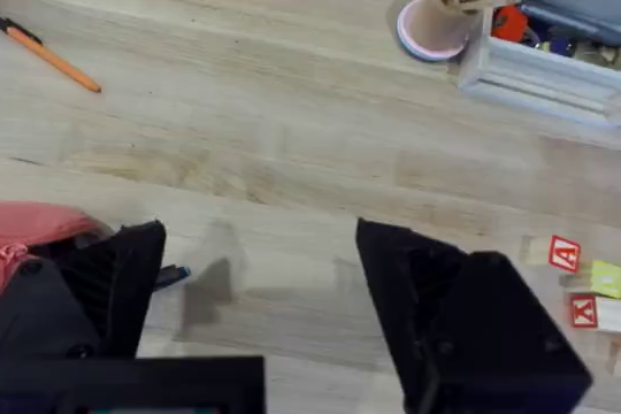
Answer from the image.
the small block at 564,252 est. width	0.028m
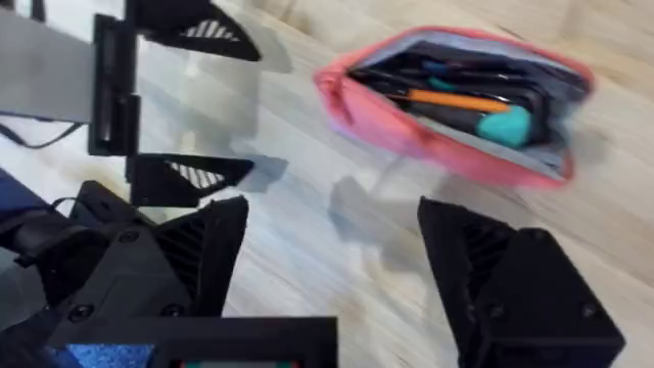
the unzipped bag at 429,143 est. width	0.106m
